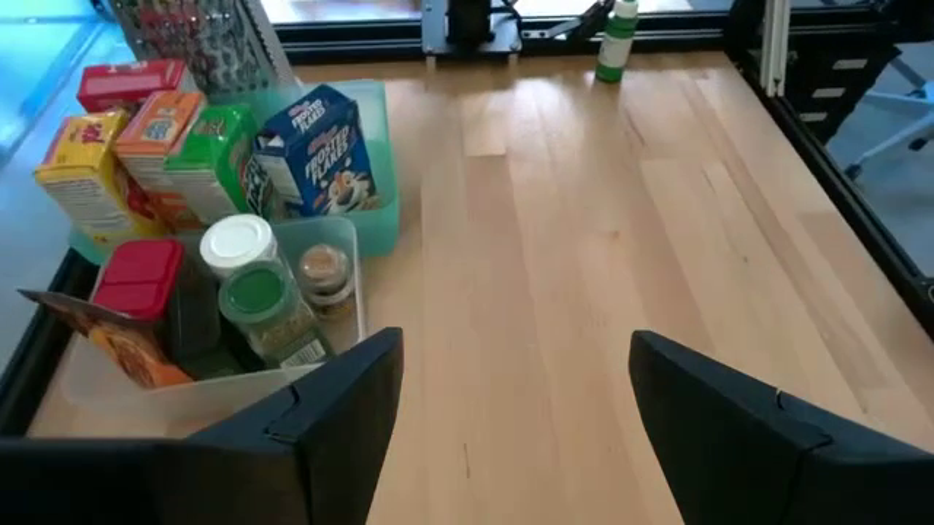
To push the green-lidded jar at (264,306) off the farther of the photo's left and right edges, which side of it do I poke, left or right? Left
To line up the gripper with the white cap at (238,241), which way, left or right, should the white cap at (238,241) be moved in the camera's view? Right
